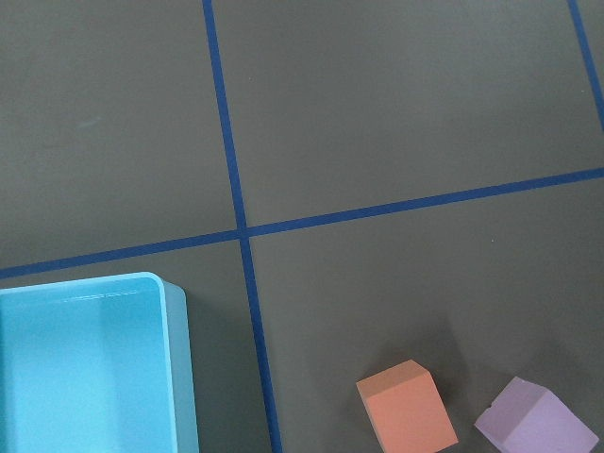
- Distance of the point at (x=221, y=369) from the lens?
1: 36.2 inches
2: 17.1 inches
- 2
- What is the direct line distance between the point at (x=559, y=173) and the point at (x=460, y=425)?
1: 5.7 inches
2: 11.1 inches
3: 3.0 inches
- 2
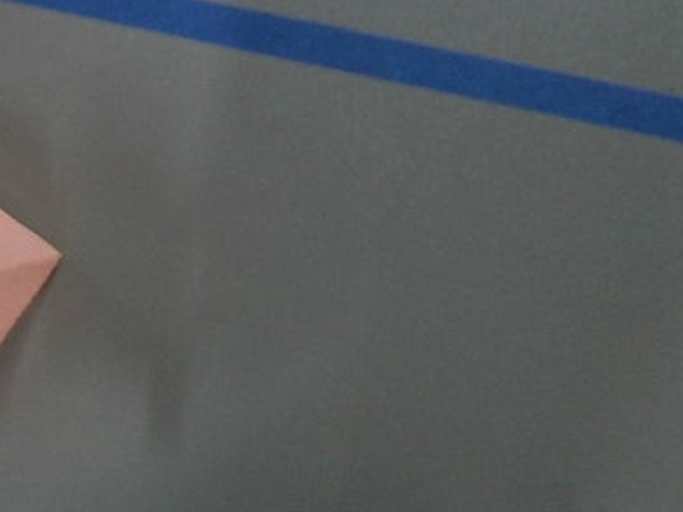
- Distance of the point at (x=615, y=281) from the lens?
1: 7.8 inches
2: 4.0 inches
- 1
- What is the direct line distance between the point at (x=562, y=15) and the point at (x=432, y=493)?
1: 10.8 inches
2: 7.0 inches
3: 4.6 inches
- 3
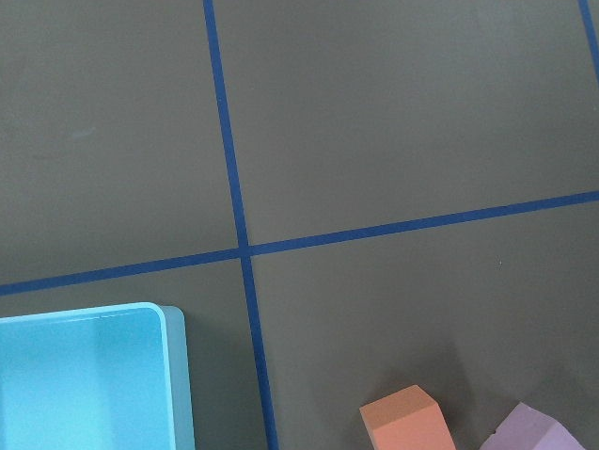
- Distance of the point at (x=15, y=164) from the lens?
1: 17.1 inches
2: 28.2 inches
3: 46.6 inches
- 1
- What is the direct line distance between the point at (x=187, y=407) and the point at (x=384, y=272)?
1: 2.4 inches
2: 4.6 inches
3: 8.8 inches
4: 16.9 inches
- 3
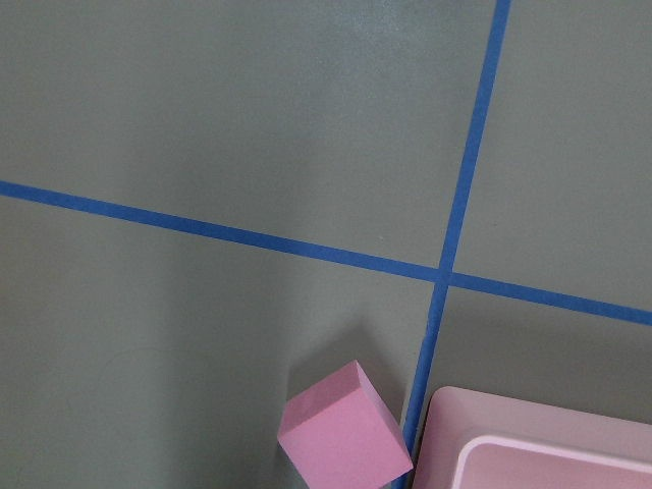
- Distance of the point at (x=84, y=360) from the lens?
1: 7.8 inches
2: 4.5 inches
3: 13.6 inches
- 3
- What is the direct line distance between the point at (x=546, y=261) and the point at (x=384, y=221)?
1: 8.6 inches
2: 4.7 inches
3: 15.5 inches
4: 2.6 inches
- 2
